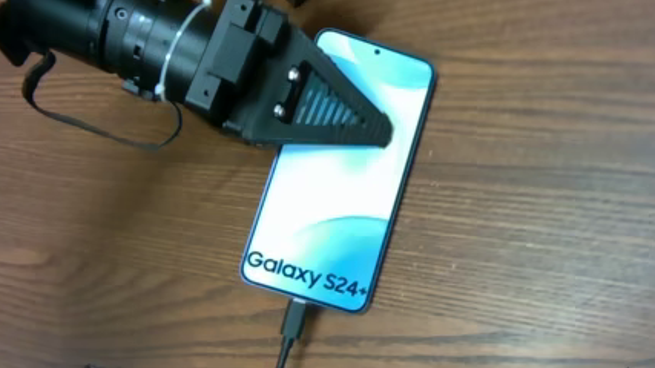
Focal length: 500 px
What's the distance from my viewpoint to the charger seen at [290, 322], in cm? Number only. 29.2
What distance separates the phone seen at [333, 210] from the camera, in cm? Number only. 30.0
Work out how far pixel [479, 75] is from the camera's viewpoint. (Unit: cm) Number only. 29.7
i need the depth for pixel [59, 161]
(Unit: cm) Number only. 45.3
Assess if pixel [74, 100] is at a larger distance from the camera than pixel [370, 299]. yes
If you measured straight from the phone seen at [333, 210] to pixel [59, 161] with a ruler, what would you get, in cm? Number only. 28.2
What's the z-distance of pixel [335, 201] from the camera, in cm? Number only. 30.2
